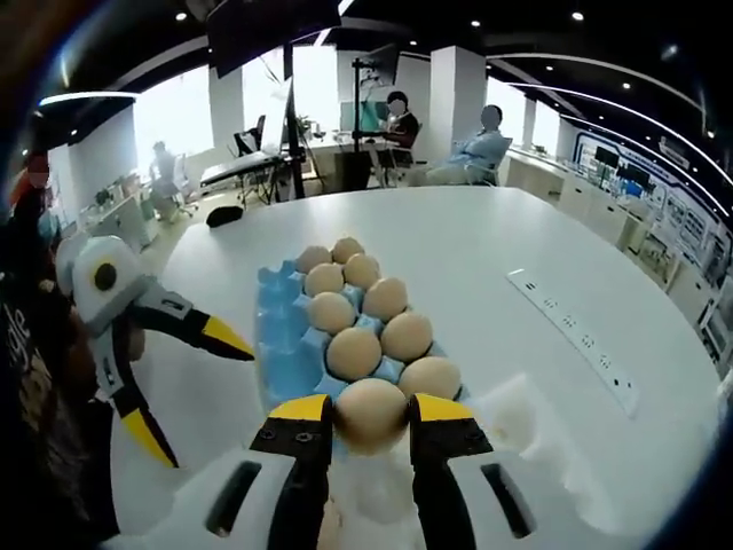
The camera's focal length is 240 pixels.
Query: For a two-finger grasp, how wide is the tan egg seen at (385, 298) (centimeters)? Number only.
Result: 3.9
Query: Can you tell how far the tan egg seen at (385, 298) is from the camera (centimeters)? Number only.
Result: 22.1
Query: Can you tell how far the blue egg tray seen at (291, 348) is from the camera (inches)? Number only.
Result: 7.9
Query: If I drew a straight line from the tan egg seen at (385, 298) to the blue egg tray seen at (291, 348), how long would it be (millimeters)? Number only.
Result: 97
